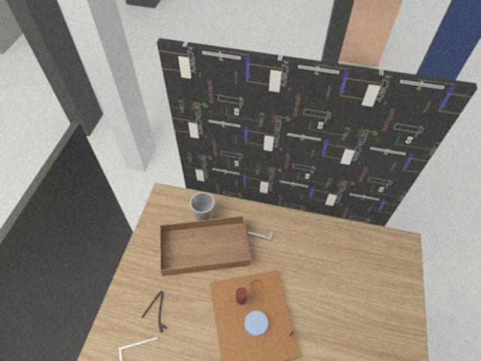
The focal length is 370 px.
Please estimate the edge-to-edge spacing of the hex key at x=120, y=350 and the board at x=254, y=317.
0.129 metres
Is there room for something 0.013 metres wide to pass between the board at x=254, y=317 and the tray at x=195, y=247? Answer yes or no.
Yes
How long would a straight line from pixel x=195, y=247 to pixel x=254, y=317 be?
0.229 metres
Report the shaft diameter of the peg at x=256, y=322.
0.051 metres
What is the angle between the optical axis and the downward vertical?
35 degrees
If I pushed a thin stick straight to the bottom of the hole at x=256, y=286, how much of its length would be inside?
0.007 metres
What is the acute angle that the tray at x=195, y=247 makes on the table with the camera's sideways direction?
8 degrees
